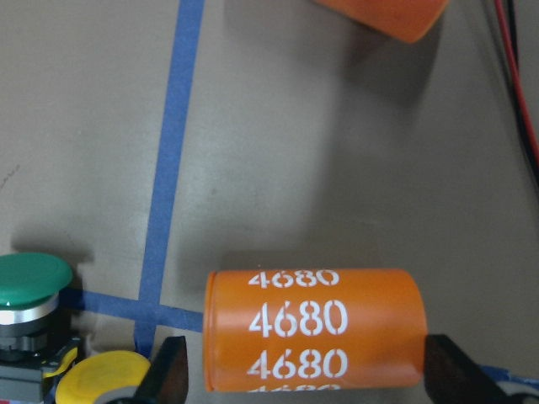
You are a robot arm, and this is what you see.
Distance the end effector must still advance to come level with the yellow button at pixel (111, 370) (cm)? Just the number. 0.6
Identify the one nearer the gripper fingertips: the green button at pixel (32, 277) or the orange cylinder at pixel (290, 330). orange cylinder
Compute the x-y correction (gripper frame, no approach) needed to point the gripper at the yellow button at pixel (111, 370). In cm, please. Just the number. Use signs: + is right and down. (-8.2, 1.6)
